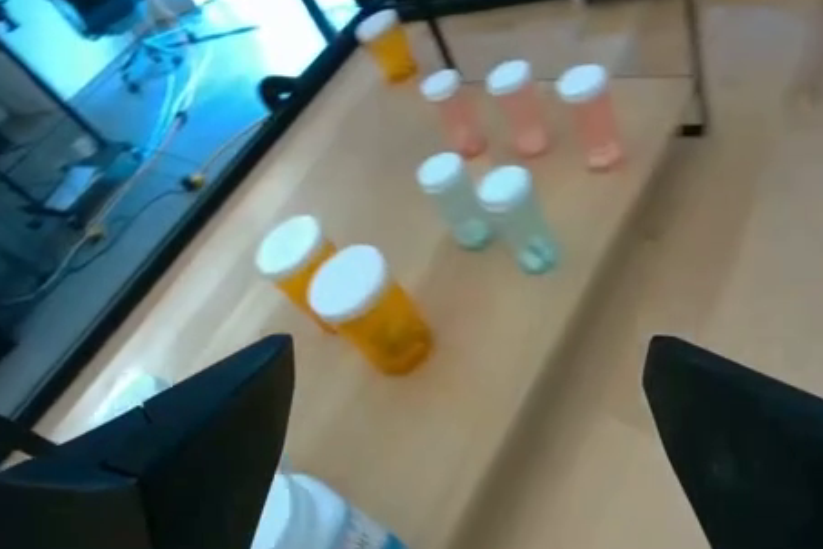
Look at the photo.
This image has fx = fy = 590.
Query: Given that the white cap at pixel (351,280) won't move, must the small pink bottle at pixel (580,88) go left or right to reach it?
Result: left
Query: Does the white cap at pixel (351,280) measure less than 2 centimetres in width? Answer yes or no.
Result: no
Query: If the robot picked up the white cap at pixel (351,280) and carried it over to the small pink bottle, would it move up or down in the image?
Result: up
